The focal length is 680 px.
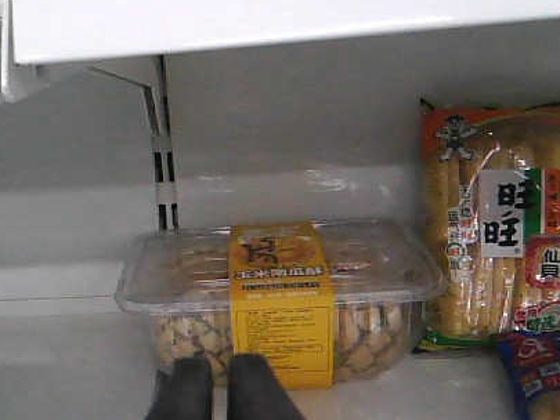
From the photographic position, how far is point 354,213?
2.041 ft

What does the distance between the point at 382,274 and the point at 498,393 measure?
4.78 inches

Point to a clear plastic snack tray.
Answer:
[278, 292]

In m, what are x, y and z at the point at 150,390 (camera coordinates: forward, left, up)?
(0.531, 0.103, -0.144)

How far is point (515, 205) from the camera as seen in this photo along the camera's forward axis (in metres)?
0.560

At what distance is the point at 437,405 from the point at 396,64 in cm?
27.4

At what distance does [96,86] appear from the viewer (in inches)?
22.89

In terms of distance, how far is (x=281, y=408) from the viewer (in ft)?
0.313

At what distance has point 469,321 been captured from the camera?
56.1 centimetres

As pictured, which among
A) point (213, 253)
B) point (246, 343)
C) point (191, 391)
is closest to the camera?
point (191, 391)

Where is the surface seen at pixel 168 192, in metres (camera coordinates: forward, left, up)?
(0.614, 0.101, 0.016)

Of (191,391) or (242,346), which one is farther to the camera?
(242,346)

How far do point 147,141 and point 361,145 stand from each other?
7.39 inches

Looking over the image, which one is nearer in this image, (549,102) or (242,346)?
(242,346)

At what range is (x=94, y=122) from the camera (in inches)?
23.27

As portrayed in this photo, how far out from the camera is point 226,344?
19.83 inches

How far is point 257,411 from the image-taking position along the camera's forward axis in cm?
9.4

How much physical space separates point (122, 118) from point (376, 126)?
22.0cm
